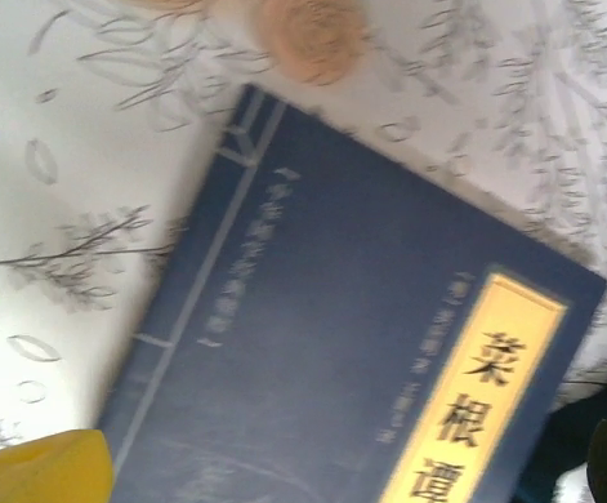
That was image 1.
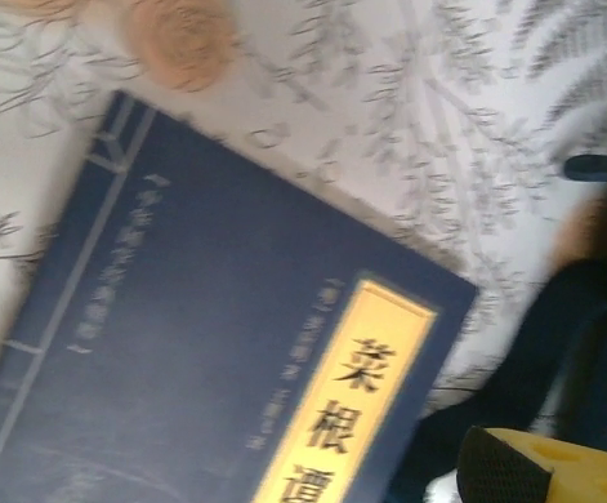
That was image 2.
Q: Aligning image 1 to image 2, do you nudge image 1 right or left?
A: left
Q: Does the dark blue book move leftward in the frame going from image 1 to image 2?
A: yes
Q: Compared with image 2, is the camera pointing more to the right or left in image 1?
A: left
